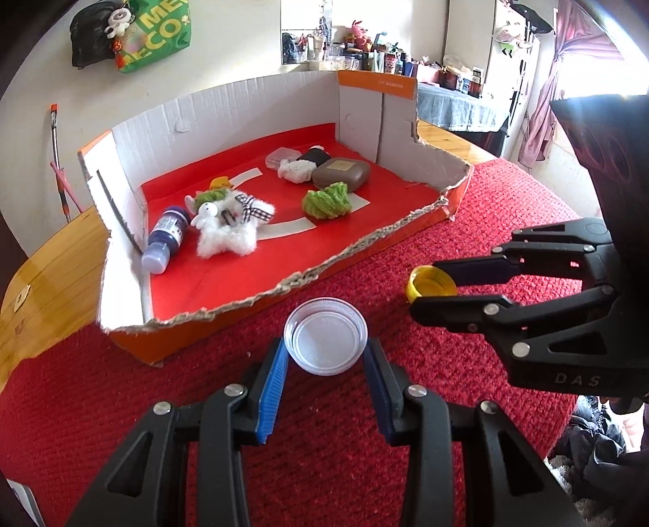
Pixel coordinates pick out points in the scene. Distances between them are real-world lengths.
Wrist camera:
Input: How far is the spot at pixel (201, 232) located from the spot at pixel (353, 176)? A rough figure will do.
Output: I'd say 14 cm.
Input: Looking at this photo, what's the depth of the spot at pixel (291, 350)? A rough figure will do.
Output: I'd estimate 12 cm.
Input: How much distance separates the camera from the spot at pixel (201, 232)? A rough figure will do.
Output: Roughly 17 cm.
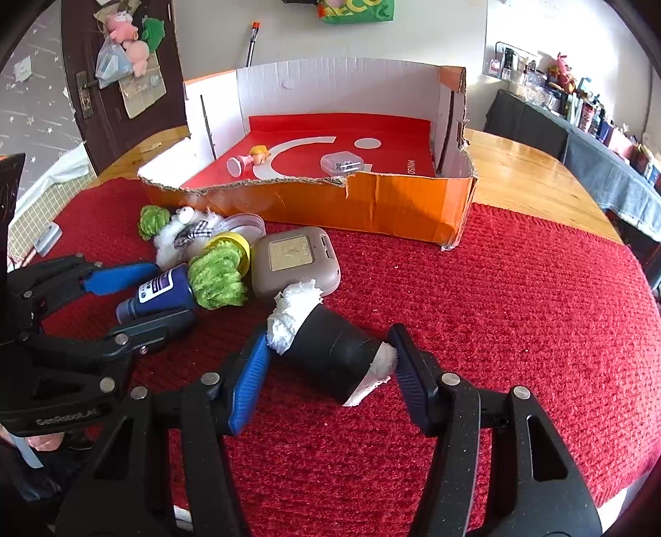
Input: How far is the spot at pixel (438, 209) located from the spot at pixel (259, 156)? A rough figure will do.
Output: I'd say 20 cm.
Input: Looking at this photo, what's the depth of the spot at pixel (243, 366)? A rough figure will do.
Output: I'd estimate 8 cm.
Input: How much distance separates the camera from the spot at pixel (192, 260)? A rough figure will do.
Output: Roughly 13 cm.
